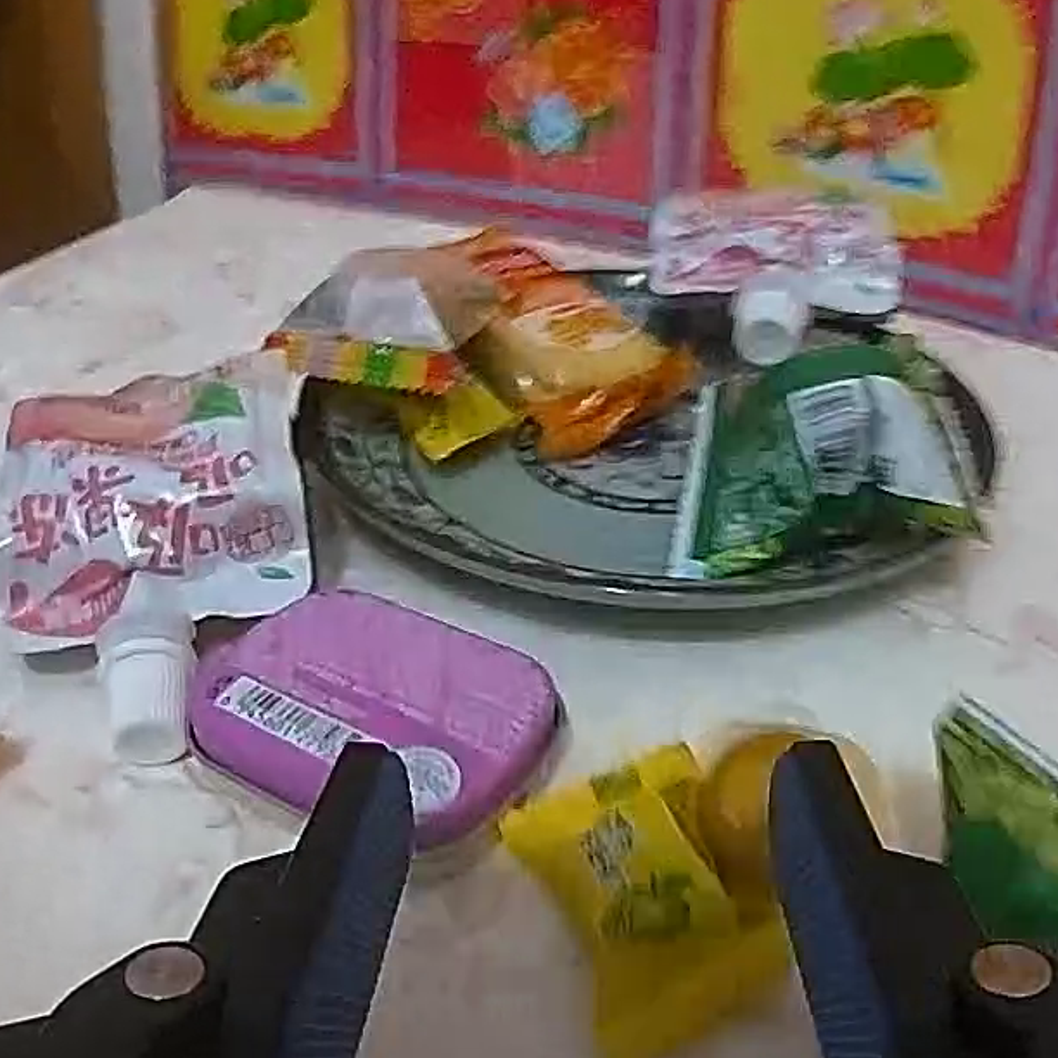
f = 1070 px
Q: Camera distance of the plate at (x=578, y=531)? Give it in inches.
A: 9.4 inches.
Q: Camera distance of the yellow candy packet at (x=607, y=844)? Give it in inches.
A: 5.9 inches.
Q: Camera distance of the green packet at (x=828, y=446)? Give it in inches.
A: 8.3 inches.
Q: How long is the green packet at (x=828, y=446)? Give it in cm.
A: 6.2 centimetres.
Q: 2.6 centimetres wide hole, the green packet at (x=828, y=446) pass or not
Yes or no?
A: No.
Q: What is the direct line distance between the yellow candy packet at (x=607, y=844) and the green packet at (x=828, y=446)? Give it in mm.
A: 97 millimetres.
